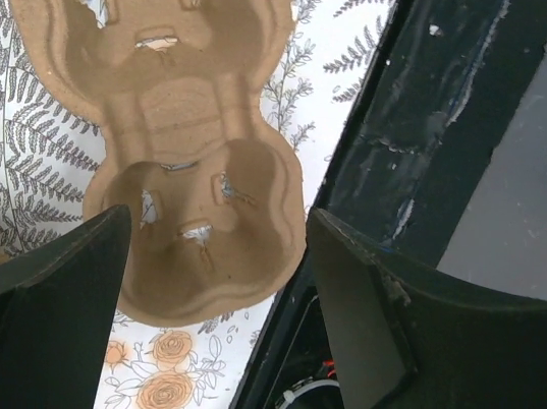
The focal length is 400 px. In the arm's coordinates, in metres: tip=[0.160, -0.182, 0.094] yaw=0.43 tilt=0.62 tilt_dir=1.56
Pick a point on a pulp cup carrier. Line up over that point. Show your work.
Pulp cup carrier: at (180, 115)
Spot straight below the gripper: (178, 156)
Error right in the picture ≈ -0.006 m
Error up in the picture ≈ 0.032 m
Picture right, in the arm's axes = (cos(yaw), sin(yaw)) = (cos(0.43), sin(0.43)) = (0.909, 0.417)
Picture up, in the arm's axes = (-sin(yaw), cos(yaw)) = (-0.417, 0.909)
Move = error right × picture right + error up × picture up = -0.006 × (0.909, 0.417) + 0.032 × (-0.417, 0.909) = (-0.019, 0.027) m
Goal = tip + move = (0.160, -0.182) + (-0.019, 0.027) = (0.141, -0.155) m
Distance to move = √((-0.019)² + 0.027²) = 0.033 m
Lined up before the move (within 0.02 m)? 0.033 ≥ 0.02, so no
